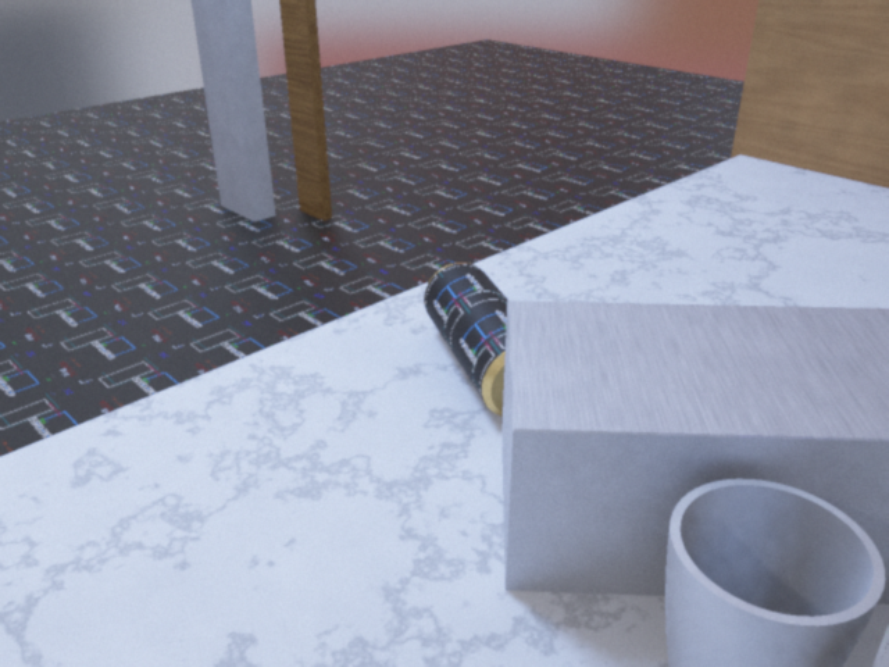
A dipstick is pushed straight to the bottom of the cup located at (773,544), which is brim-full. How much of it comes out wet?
77 millimeters
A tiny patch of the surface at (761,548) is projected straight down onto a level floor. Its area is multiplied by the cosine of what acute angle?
84 deg
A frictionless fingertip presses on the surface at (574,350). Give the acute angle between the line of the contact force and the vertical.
0 deg
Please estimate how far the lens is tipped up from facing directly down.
61 deg
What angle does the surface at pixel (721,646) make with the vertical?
6 deg
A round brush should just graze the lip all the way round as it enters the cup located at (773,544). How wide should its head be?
68 millimeters
